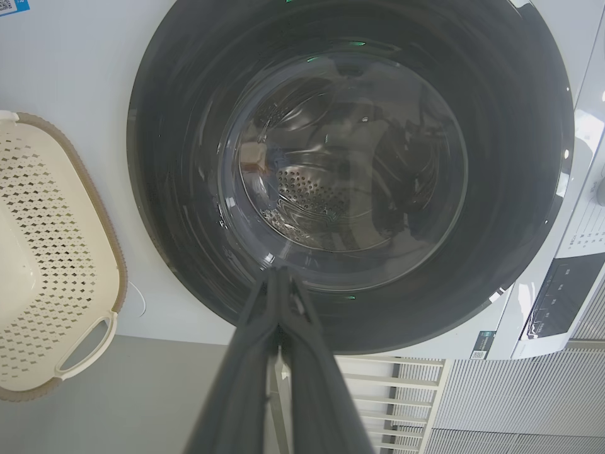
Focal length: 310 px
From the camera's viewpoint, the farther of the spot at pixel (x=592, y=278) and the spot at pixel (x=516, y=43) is the spot at pixel (x=592, y=278).
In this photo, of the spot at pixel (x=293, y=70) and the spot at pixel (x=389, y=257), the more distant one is the spot at pixel (x=389, y=257).
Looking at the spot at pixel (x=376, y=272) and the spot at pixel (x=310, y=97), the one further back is the spot at pixel (x=376, y=272).
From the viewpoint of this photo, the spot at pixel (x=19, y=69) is 34 centimetres away.
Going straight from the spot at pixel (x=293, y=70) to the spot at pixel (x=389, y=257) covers 26 centimetres.
